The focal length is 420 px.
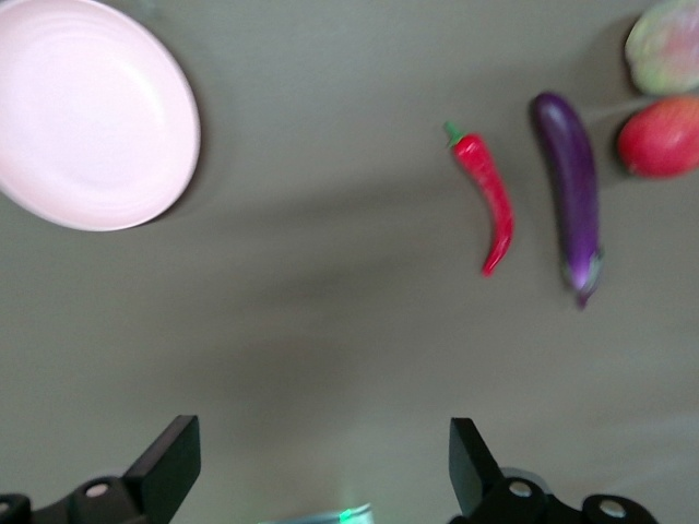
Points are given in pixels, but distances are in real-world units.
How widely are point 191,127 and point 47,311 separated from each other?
264mm

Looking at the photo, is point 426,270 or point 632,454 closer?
point 426,270

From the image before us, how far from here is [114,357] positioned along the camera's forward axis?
482 millimetres

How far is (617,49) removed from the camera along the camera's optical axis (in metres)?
0.412

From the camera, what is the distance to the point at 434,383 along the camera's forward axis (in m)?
0.526

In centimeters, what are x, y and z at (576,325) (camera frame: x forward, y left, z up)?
(51.4, -27.3, -7.2)

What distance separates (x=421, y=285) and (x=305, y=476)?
30.5 centimetres

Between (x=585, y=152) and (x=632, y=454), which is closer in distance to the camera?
(x=585, y=152)

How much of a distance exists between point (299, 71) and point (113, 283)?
295mm

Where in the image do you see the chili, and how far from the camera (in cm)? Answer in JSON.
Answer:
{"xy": [487, 195], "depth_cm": 43.6}

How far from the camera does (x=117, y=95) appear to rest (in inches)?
15.11

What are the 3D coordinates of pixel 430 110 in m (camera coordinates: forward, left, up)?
(0.417, -0.077, 0.154)

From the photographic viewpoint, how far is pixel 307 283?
46.8cm

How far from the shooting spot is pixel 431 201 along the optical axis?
44.8cm

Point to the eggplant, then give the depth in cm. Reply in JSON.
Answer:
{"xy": [572, 191], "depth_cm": 42.7}

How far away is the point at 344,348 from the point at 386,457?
0.177 metres

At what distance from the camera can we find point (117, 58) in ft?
1.223

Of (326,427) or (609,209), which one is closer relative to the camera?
(609,209)

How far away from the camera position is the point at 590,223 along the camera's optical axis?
1.442 ft
